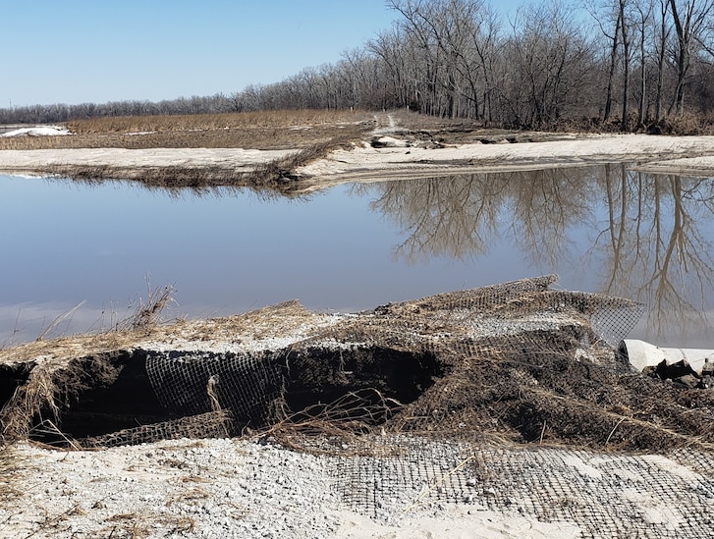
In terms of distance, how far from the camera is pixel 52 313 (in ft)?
33.3

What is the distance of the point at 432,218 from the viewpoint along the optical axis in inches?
653

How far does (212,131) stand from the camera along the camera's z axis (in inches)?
1817

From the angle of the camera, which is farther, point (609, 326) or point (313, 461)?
point (609, 326)

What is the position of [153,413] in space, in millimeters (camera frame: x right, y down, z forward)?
(-1771, 1257, 6538)

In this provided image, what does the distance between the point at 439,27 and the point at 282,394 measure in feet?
159

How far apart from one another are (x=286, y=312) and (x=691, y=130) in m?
25.8

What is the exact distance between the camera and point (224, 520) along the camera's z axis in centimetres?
409

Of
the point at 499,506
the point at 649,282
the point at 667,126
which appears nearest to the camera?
the point at 499,506

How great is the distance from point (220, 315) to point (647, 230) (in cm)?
866

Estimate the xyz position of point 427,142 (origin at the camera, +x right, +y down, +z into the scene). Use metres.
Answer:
(2.79, -5.02, 30.23)

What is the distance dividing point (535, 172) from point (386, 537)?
20672mm

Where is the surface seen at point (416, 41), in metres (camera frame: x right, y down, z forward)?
(4.50, -17.19, 57.60)

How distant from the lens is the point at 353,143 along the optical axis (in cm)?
2902

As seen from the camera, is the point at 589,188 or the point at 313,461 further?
the point at 589,188

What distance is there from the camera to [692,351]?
745 centimetres

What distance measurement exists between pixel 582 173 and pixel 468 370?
18.0 m

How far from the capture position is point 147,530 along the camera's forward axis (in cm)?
395

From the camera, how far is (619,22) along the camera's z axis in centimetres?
3729

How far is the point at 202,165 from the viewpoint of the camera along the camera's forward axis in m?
26.6

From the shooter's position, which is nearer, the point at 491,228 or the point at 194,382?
the point at 194,382

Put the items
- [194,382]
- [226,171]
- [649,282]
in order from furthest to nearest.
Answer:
1. [226,171]
2. [649,282]
3. [194,382]

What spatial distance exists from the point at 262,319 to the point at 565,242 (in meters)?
7.62
